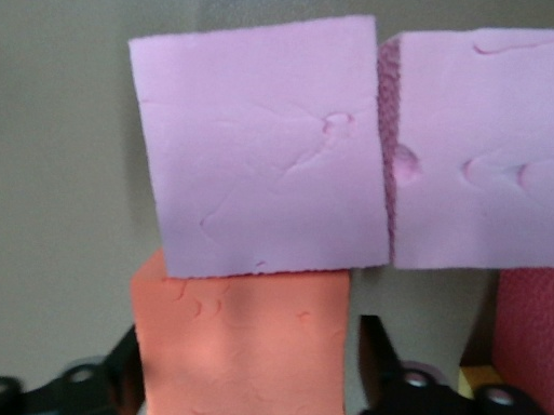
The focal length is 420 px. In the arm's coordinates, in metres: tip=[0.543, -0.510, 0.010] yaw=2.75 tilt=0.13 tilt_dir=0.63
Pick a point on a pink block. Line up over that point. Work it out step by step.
Pink block: pixel (264, 145)
Spot straight below the gripper: (261, 344)
Error right in the image ~ 0.009 m
Error up in the image ~ 0.083 m
Image right, in the arm's axes = (cos(yaw), sin(yaw)) = (cos(2.75), sin(2.75)) = (-0.924, 0.382)
Image up, in the arm's axes = (-sin(yaw), cos(yaw)) = (-0.382, -0.924)
Move = error right * image right + error up * image up = 0.009 * (-0.924, 0.382) + 0.083 * (-0.382, -0.924) = (-0.040, -0.073) m
Target = tip + move = (0.543, -0.510) + (-0.040, -0.073) = (0.503, -0.583) m
Distance to move = sqrt((-0.040)**2 + (-0.073)**2) = 0.083 m
Lined up already (within 0.02 m)? 0.083 >= 0.02, so no
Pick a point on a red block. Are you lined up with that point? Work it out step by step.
Red block: pixel (552, 346)
Spot straight below the gripper: (261, 344)
Error right in the image ~ 0.097 m
Error up in the image ~ 0.016 m
Image right, in the arm's axes = (cos(yaw), sin(yaw)) = (cos(2.75), sin(2.75)) = (-0.924, 0.382)
Image up, in the arm's axes = (-sin(yaw), cos(yaw)) = (-0.382, -0.924)
Move = error right * image right + error up * image up = 0.097 * (-0.924, 0.382) + 0.016 * (-0.382, -0.924) = (-0.096, 0.022) m
Target = tip + move = (0.543, -0.510) + (-0.096, 0.022) = (0.447, -0.488) m
Distance to move = sqrt((-0.096)**2 + 0.022**2) = 0.098 m
Lined up (within 0.02 m)? 0.098 >= 0.02, so no
